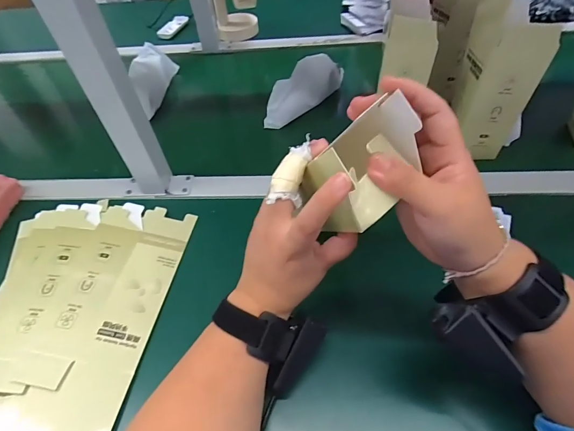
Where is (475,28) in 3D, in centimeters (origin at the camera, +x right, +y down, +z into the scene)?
(22.7, -22.6, 42.3)

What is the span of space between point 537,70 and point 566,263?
29.4 cm

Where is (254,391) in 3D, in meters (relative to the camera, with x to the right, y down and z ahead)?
(-0.027, 0.144, 0.281)

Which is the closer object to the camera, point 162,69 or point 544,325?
point 544,325

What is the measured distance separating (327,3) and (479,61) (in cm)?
58.6

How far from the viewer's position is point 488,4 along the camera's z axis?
39.1 cm

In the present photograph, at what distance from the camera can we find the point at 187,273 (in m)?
0.42

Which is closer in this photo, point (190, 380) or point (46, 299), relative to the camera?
point (190, 380)

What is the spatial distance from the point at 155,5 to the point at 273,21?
48.1cm

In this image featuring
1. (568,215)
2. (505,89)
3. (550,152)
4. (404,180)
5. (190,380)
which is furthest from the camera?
(550,152)

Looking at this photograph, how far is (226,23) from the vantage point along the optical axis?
2.622 ft

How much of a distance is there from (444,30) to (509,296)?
0.46 m

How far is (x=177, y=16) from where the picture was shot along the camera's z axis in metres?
0.87

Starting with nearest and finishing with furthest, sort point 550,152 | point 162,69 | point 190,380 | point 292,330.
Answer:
point 190,380 → point 292,330 → point 550,152 → point 162,69

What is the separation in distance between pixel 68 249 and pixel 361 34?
28.27 inches

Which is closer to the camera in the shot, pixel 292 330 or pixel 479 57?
pixel 292 330

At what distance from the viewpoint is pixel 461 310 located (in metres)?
0.24

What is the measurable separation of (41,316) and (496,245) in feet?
1.43

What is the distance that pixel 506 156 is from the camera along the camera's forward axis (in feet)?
2.00

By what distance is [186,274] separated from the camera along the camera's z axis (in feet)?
1.37

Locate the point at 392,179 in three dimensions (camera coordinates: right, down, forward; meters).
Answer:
(0.070, -0.024, 0.232)

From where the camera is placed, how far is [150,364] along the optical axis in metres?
0.36

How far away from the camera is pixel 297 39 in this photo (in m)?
0.78
